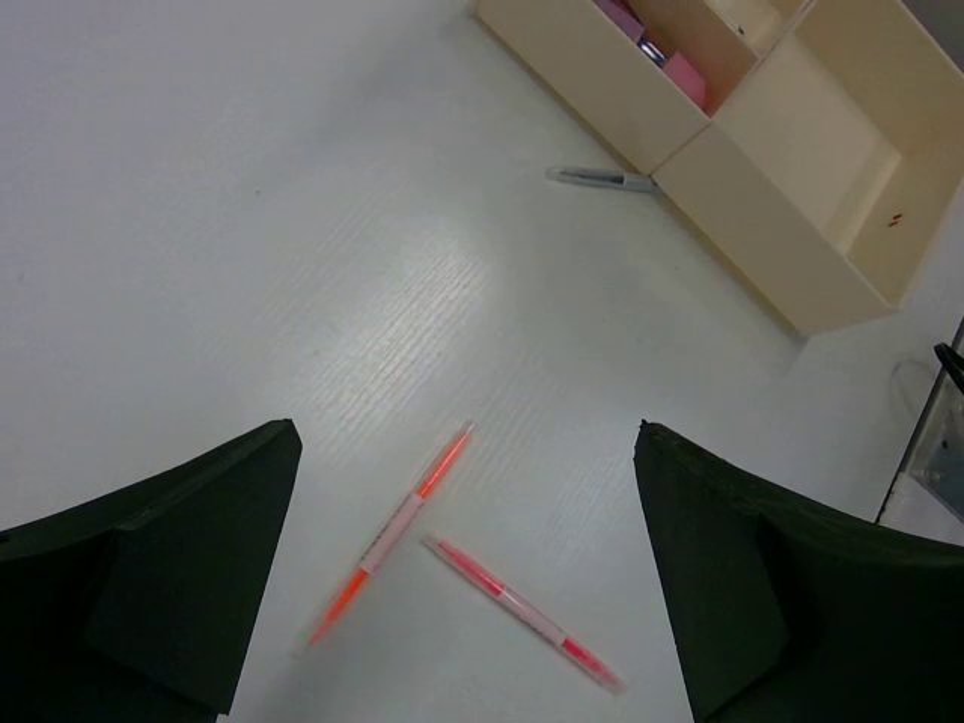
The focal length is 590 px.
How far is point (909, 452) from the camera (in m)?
0.46
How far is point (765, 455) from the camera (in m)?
0.41
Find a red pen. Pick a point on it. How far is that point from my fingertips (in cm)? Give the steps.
Where the fingertips would meet: pixel (461, 435), depth ≈ 14.9 cm
Red pen: pixel (446, 550), depth ≈ 33.4 cm
Ahead = object depth - fingertip depth = 33.4 - 14.9 = 18.5 cm
Right of the fingertips ≈ -1.7 cm
Down from the fingertips ≈ 8.8 cm
Straight-line distance = √(ahead² + right² + down²) = √(18.5² + (-1.7)² + 8.8²) = 20.6 cm
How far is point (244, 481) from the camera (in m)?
0.12
